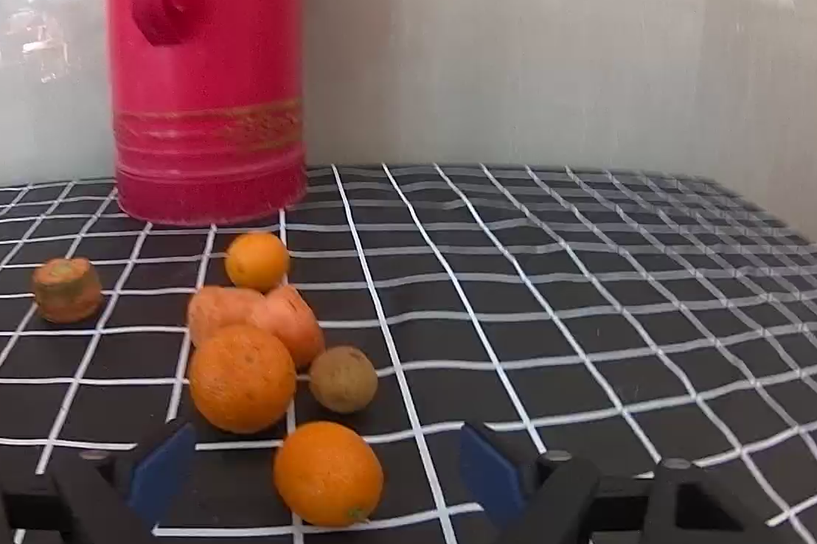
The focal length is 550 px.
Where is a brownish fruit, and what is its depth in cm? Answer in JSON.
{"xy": [343, 378], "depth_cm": 19.1}
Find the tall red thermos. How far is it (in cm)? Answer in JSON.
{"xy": [210, 13], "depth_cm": 29.2}
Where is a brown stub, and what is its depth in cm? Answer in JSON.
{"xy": [68, 287], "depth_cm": 24.4}
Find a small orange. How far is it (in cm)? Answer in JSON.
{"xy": [329, 474], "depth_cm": 14.5}
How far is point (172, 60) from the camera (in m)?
0.304
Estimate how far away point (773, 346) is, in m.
0.233
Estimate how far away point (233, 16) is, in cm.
29.9
